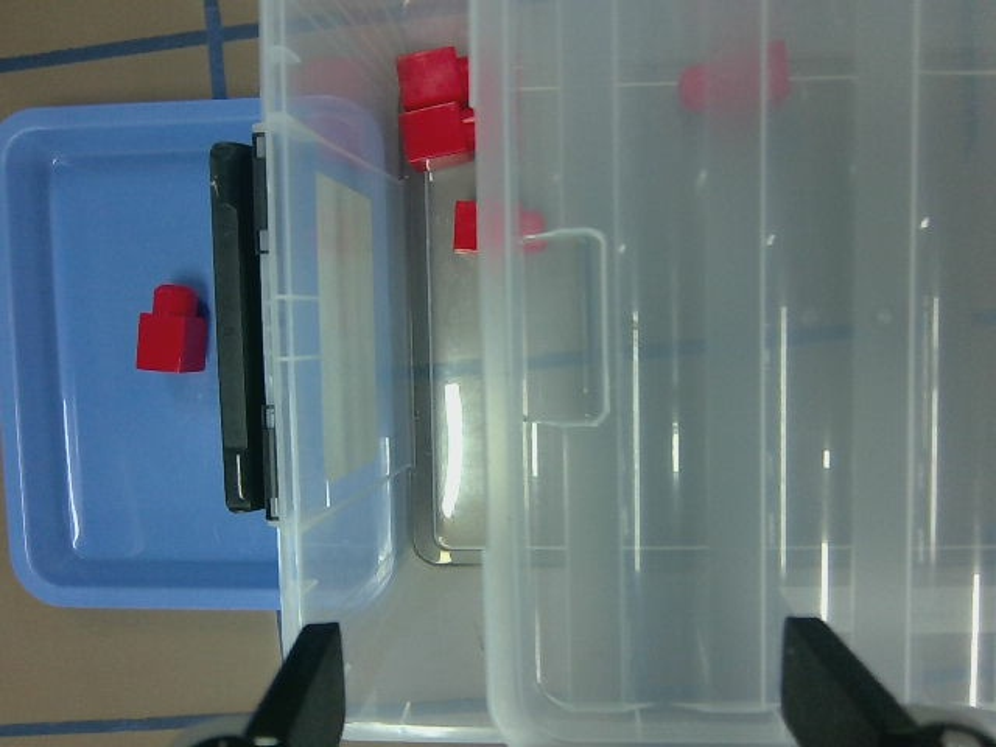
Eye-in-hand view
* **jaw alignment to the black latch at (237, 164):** 12.5 cm to the left, then 12.9 cm up.
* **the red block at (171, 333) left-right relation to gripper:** Left.
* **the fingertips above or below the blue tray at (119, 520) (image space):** Below.
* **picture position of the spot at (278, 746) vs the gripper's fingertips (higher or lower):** Lower.
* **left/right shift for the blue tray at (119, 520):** 27.6 cm to the left.
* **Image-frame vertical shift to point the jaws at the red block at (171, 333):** Up.
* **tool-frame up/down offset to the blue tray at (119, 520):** 7.8 cm down.
